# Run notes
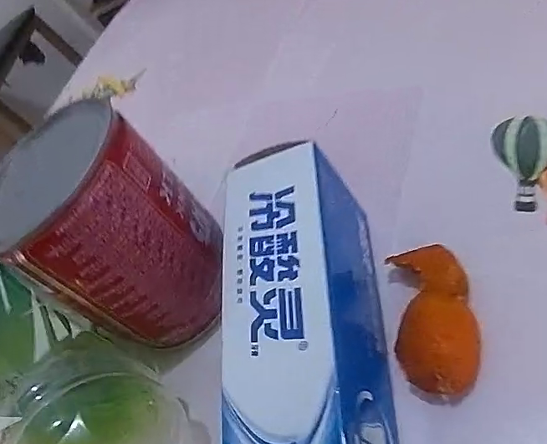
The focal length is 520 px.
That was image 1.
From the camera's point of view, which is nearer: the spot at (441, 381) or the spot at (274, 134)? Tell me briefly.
The spot at (441, 381) is nearer.
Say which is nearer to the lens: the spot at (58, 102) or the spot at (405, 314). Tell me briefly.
The spot at (405, 314), by the look of it.
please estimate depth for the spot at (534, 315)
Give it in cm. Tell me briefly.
15.6 cm from the camera.
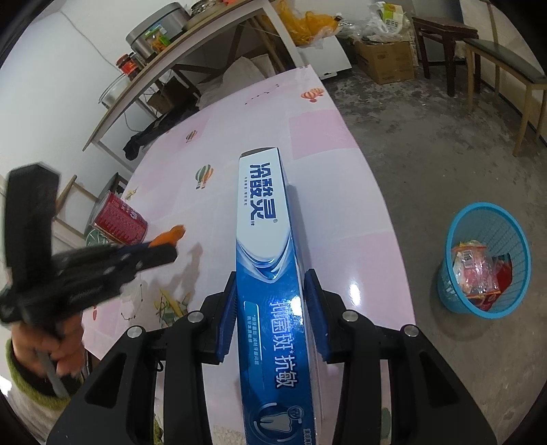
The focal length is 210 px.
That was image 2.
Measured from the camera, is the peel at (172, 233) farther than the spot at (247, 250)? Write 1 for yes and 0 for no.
1
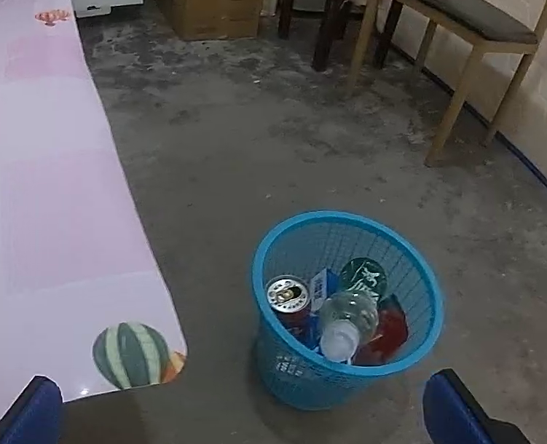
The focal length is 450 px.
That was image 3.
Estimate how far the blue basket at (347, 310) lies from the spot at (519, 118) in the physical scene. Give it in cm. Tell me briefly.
My estimate is 112.3 cm.
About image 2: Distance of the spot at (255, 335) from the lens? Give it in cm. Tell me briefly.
Maybe 8.9 cm.
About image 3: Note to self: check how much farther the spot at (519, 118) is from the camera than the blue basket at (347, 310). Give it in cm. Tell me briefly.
The spot at (519, 118) is farther by 74.5 cm.
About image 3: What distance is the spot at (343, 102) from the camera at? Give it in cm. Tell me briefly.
About 130.7 cm from the camera.
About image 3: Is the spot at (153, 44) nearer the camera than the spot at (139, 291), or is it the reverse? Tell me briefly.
The closer one is the spot at (139, 291).
